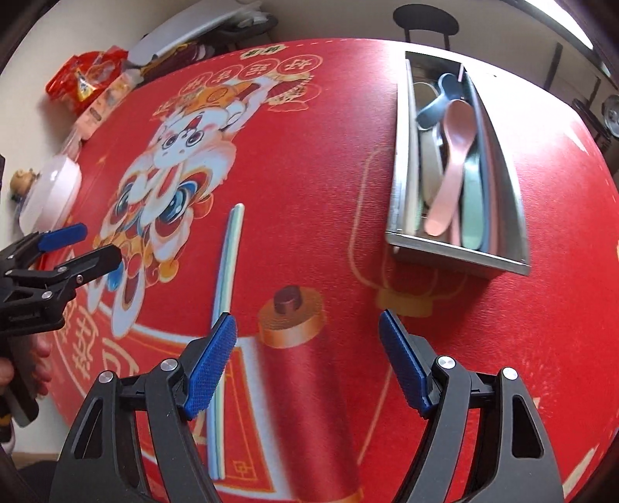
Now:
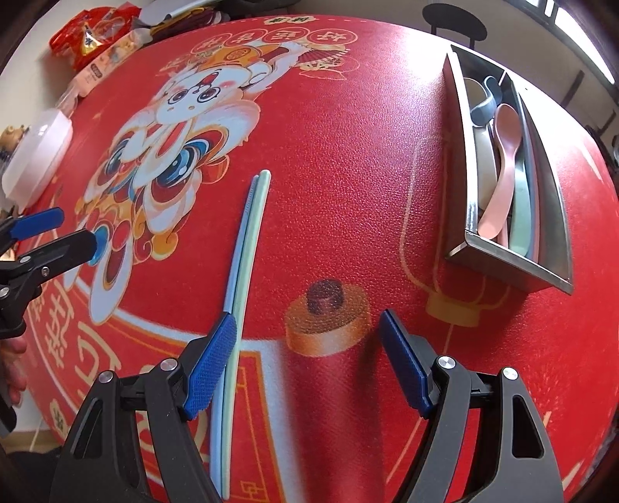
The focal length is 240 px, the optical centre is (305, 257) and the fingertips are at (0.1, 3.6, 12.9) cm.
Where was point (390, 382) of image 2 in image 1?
[347, 368]
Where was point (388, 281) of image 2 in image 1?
[339, 283]
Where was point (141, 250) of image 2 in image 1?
[150, 276]
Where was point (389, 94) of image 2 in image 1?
[345, 115]
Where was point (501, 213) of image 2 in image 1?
[446, 208]
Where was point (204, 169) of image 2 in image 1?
[194, 207]
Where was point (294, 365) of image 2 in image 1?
[267, 356]
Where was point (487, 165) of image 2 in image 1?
[432, 165]
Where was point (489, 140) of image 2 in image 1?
[437, 140]
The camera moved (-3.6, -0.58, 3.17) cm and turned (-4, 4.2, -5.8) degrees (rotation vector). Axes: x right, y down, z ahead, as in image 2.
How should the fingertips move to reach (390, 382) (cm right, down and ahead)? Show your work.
Match in image 1: (347, 368)
Lens distortion: too large to triangulate
Depth by eye ~ 11.0 cm
Right of the camera ~ 4.6 cm
Down from the camera ~ 6.7 cm
Offset = (right, down, depth) - fingertips = (4.6, 6.7, 11.0) - (0.1, 3.6, 12.9) = (4.5, 3.1, -1.9) cm
Between the fingers? no
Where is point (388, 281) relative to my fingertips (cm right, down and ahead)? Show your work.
Match in image 1: (339, 283)
Lens distortion: small
Without the rotation = (339, 283) rotated by (4, -4.2, 5.8) degrees = (319, 268)
Disparity in x = 319 - 388 = -69 px
Pixels from centre = 319 - 305 = 14 px
Depth = (focal length * move right - pixels from centre * move ahead) / disparity = (240 * (-3.6) - 14 * 3.17) / (-69) = (-864 - 44.38) / (-69) = -908.38 / (-69) = 13.2 cm
Right of the camera ~ 4.8 cm
Down from the camera ~ 1.4 cm
Offset = (right, down, depth) - fingertips = (4.8, 1.4, 13.2) - (0.1, 3.6, 12.9) = (4.7, -2.2, 0.3) cm
Between the fingers? no
